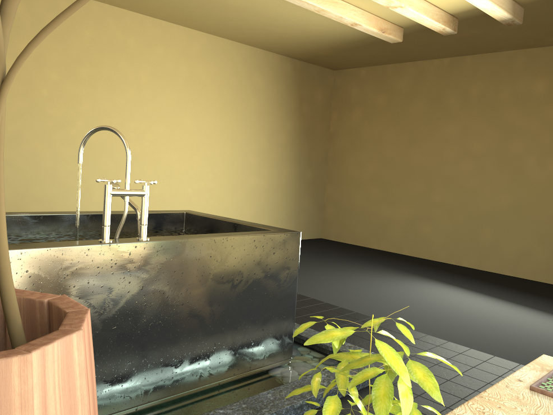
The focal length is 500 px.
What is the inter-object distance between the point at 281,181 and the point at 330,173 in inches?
39.6

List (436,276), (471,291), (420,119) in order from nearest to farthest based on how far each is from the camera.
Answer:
(471,291) < (436,276) < (420,119)

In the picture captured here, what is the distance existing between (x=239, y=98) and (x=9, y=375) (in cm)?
650

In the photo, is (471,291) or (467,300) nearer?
(467,300)

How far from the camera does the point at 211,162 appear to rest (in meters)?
6.37

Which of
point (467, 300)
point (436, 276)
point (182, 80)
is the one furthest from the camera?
point (182, 80)

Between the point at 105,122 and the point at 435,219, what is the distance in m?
4.27

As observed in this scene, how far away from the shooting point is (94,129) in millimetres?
2050

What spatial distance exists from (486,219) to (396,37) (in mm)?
2512

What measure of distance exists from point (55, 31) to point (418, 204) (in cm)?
482

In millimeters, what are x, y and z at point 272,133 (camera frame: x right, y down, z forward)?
(-56, -1048, 7059)

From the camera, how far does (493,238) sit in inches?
239

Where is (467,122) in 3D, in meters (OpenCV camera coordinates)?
(2.41, -1.08, 6.30)

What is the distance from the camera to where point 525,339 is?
11.6ft

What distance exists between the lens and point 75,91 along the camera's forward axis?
5.10 metres

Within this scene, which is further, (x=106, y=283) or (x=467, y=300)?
(x=467, y=300)

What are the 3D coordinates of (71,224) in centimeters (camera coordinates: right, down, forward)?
(-115, 9, 281)

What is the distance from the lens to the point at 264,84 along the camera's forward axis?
6.86 m

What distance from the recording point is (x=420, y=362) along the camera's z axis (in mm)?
2965

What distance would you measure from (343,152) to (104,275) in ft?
20.1

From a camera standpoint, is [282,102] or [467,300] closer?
[467,300]

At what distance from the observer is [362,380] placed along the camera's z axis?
22.8 inches

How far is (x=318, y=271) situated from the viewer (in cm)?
540
